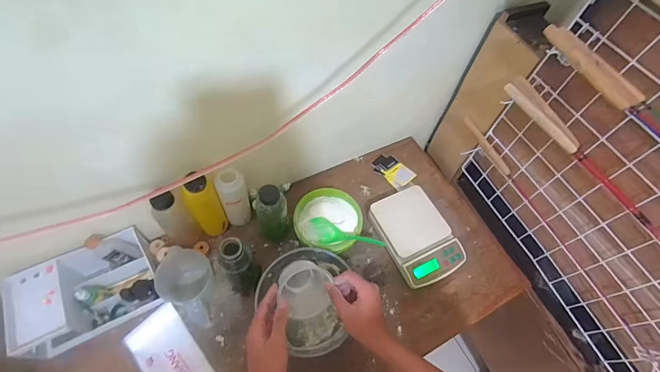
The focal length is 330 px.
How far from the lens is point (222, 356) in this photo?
2.150ft

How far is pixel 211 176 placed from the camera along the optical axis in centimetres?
65.8

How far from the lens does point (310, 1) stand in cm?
57.8

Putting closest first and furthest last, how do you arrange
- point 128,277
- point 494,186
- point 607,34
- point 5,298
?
point 607,34 < point 5,298 < point 128,277 < point 494,186

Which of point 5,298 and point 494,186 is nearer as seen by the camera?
point 5,298

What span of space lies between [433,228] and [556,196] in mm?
261

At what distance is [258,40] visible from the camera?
1.928 ft

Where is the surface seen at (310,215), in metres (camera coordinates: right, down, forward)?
(-0.047, 0.071, 0.778)

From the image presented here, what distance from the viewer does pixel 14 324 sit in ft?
1.911

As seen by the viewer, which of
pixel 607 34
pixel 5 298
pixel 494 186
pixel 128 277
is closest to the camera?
pixel 607 34

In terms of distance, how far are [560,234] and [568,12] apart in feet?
1.546

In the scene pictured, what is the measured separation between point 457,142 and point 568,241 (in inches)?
14.52

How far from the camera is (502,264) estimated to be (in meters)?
0.800

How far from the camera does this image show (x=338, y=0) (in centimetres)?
57.6

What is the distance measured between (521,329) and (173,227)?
955mm

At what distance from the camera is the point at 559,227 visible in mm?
711

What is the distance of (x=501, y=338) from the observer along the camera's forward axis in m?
0.995

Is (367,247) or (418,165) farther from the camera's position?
(418,165)

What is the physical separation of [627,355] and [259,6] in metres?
0.982

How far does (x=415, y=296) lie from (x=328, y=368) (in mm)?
245

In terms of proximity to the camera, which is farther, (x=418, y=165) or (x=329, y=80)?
(x=418, y=165)

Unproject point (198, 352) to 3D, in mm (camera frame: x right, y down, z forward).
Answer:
(-262, 330, 655)

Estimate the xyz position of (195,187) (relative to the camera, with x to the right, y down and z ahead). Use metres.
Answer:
(-0.248, 0.003, 0.608)
